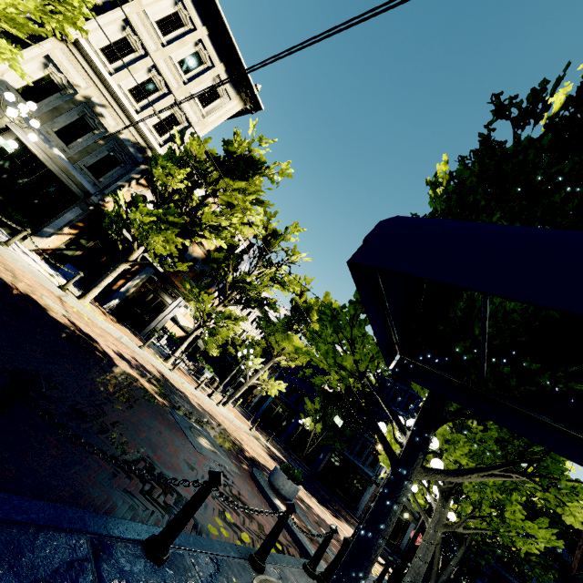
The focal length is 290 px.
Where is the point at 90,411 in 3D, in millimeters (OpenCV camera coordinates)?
(-3128, 1865, 4539)

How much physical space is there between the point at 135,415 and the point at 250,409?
35.9 metres

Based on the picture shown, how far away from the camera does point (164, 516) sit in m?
3.64

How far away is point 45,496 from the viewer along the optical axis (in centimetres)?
254

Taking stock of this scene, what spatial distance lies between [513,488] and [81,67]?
20.6 metres

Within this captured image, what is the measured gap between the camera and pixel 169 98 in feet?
47.7

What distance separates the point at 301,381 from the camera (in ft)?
127

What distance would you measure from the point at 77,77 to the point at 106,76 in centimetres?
107

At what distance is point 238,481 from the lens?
7.47 m

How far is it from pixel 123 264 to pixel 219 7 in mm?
13576

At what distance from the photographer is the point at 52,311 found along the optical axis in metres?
7.69

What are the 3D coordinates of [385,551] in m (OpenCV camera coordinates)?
(6.75, 18.62, 20.88)

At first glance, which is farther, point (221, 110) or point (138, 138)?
point (221, 110)

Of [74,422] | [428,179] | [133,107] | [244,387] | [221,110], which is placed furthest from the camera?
[244,387]

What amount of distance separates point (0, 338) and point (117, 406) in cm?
219

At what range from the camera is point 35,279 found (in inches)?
370

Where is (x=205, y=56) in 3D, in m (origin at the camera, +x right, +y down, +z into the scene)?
(-4.49, -12.29, 15.22)

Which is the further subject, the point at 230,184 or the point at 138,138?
the point at 138,138

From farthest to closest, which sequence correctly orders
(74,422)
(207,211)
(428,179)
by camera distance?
(207,211), (428,179), (74,422)

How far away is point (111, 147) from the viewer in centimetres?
1356

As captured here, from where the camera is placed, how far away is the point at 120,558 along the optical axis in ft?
7.77

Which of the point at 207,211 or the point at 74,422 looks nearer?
the point at 74,422

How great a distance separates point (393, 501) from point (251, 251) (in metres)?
18.4
